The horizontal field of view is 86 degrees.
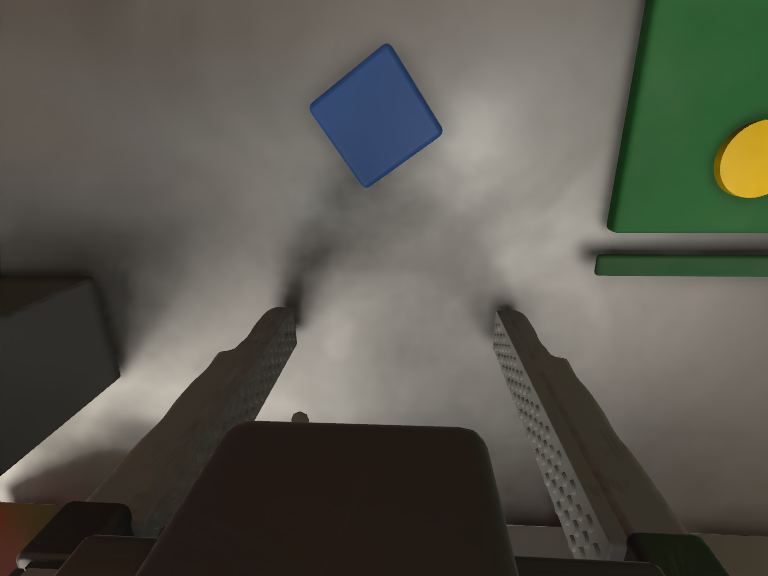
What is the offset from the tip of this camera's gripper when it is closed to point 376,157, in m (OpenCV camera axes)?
(-0.006, -0.056, -0.042)

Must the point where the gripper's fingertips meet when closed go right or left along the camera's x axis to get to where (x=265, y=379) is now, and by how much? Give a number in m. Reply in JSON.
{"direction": "left", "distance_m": 0.043}

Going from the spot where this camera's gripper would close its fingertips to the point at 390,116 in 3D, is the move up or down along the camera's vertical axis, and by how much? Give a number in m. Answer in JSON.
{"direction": "up", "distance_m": 0.067}

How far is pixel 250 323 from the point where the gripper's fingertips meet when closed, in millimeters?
62

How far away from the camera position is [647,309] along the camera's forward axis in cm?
16.3

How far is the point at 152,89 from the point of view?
5.76 inches

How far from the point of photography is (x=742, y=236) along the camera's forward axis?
5.95 inches

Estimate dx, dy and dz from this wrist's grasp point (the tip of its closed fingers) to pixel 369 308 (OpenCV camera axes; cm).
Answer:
(-1.0, -0.8, 0.3)

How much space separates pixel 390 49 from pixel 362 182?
3.7 centimetres

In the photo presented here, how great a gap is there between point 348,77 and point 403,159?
28mm

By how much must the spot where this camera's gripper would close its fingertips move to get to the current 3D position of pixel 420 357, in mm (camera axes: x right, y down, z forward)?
(12, 14, 9)

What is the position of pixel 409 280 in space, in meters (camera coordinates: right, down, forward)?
(0.010, -0.003, 0.165)

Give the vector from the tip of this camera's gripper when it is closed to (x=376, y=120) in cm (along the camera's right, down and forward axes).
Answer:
(-0.6, -6.6, -4.6)

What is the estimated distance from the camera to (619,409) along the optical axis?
0.589 ft

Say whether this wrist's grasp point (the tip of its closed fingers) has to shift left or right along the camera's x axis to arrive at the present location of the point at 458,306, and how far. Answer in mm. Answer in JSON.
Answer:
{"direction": "right", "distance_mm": 27}

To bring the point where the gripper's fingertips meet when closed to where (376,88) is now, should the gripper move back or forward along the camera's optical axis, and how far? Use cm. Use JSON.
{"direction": "back", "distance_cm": 4.9}

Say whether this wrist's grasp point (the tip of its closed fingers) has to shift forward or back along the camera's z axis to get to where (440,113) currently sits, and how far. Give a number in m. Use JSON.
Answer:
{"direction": "back", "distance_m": 0.025}

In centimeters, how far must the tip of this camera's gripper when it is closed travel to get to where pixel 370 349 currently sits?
1.7

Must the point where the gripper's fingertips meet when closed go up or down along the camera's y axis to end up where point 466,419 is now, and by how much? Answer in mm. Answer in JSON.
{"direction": "down", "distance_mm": 44}

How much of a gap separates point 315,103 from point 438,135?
38 millimetres
